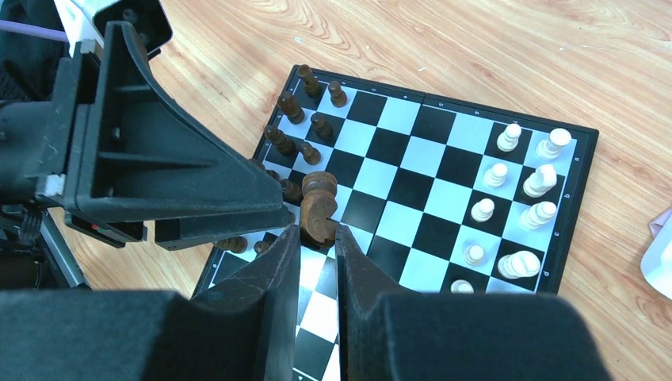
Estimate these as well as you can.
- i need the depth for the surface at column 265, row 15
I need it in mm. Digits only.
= 409
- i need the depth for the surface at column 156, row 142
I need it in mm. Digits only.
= 165
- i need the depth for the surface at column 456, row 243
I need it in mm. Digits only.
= 273
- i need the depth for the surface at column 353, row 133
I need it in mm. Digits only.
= 321
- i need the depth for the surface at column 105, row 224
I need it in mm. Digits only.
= 156
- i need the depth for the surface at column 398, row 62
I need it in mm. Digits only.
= 348
